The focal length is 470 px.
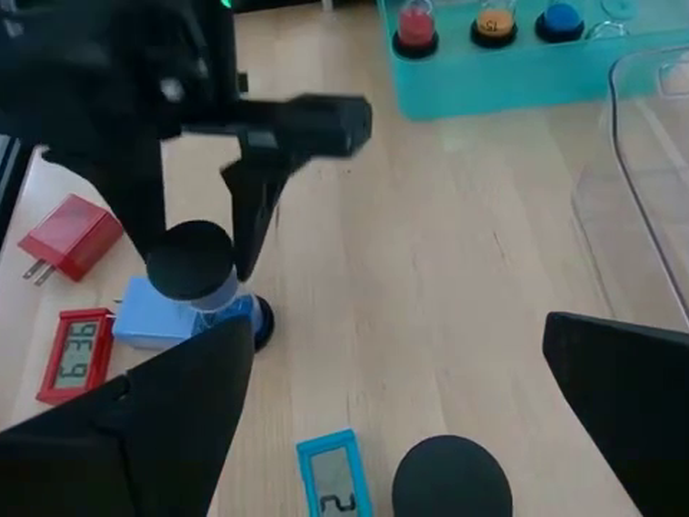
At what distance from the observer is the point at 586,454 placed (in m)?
0.269

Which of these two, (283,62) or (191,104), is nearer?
(191,104)

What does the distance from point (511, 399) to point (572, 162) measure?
0.206 metres

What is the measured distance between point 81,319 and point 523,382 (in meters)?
0.305

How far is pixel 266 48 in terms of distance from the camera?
493mm

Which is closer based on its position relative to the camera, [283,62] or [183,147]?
[183,147]

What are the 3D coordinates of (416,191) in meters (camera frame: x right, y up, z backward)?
(0.059, 0.054, -0.379)

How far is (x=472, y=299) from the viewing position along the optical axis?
326 millimetres

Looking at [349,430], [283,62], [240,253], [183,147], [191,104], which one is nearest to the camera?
[191,104]

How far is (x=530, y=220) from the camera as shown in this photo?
354 millimetres

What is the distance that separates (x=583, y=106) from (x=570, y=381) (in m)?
0.387

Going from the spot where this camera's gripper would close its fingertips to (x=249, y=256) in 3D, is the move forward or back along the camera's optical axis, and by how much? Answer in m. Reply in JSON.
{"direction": "forward", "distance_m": 0.141}

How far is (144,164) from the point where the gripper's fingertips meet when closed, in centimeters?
18.4

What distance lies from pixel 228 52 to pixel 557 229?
0.863 feet

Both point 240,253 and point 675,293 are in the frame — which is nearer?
point 240,253

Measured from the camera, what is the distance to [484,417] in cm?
28.6

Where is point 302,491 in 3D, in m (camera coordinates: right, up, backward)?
(-0.025, -0.138, -0.277)

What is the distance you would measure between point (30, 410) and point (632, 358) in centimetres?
36.6

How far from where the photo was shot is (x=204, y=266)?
0.246 metres

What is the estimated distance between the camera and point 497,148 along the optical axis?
393 millimetres

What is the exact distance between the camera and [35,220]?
0.406m

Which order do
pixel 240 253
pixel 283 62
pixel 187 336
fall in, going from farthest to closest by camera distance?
1. pixel 283 62
2. pixel 187 336
3. pixel 240 253

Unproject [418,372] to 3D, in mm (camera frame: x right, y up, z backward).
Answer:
(49, -74, -304)

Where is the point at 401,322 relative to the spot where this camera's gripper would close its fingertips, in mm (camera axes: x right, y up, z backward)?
(25, -26, -214)

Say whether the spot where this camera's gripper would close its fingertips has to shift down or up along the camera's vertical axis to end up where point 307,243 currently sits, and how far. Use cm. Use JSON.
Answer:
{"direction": "up", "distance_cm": 3.0}

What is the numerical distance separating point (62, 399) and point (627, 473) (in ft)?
1.084

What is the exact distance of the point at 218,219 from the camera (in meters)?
0.385
